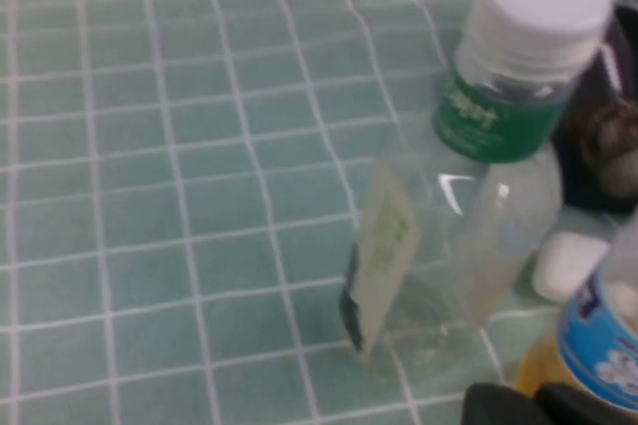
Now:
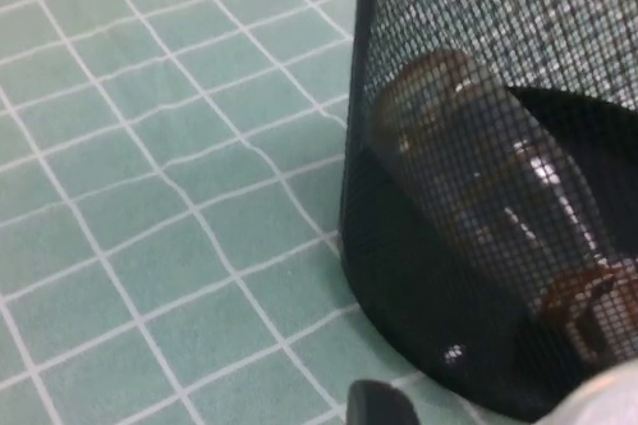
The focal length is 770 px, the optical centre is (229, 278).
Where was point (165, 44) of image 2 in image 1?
out of view
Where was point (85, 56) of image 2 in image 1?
out of view
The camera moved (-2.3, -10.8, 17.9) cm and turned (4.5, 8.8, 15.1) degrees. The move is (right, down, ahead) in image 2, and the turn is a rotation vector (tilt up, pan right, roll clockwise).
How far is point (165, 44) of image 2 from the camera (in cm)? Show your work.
Same point in image 1: out of view, so can't triangulate
Depth by eye ≈ 45.0 cm
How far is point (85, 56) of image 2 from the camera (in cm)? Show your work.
Same point in image 1: out of view, so can't triangulate
Depth by eye ≈ 44.4 cm
